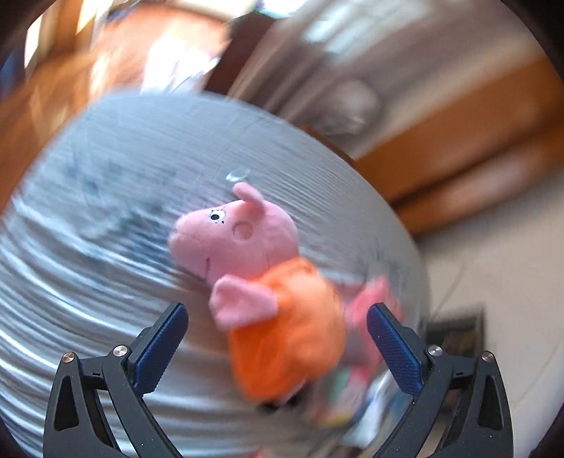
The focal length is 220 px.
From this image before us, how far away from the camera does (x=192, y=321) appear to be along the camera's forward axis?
179mm

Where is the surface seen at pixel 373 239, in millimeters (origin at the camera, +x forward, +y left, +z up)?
(406, -191, 3)

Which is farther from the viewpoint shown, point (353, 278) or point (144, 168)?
point (353, 278)

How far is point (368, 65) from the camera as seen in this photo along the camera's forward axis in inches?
31.99

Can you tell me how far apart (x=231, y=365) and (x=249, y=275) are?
9.5cm

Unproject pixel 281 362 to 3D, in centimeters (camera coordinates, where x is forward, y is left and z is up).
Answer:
(14.3, -0.3, -9.0)

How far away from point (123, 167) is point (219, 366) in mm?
225

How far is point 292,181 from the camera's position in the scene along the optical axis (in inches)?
12.52

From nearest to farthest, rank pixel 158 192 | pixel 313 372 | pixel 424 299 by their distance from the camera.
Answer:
pixel 313 372 → pixel 158 192 → pixel 424 299

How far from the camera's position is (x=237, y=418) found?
162 millimetres

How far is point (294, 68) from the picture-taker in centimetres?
96.6

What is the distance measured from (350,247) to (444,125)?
0.631 m

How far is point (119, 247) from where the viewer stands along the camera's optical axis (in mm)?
160

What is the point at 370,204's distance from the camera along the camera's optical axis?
443 mm

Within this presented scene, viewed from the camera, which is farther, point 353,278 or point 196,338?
point 353,278

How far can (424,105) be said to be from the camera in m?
0.774

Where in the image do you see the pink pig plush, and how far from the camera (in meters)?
[261,268], 0.177 meters

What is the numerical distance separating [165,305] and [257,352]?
9.1 cm
